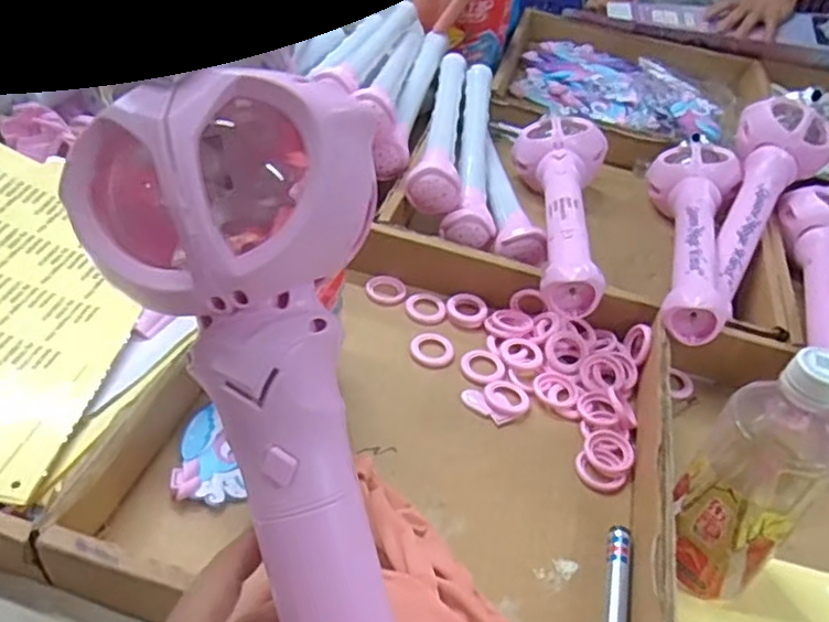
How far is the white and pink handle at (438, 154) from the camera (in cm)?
79.0
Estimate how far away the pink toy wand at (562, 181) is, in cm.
70.8
